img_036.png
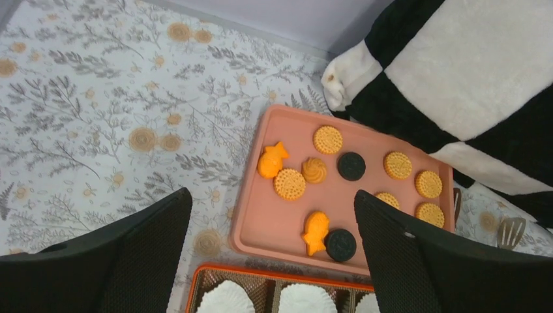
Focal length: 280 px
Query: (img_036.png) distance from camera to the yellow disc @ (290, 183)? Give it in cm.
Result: 41.8
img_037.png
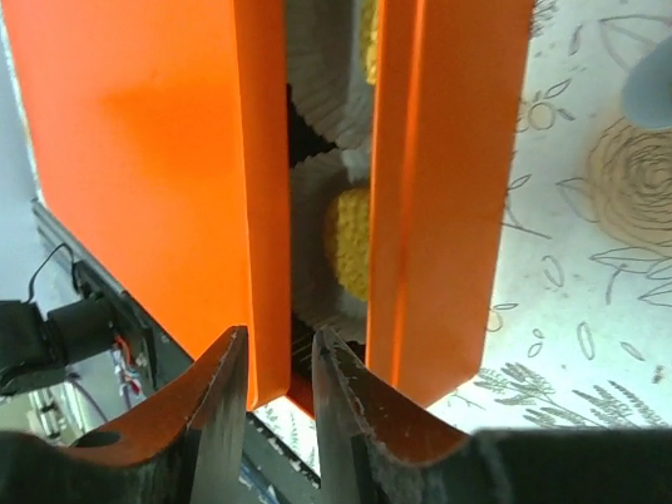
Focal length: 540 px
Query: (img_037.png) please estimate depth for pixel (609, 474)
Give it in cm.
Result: 3.3
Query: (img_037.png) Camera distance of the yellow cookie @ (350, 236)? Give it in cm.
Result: 22.2
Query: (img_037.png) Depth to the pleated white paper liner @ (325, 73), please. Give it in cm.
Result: 20.7
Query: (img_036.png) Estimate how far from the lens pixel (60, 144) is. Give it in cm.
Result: 39.3
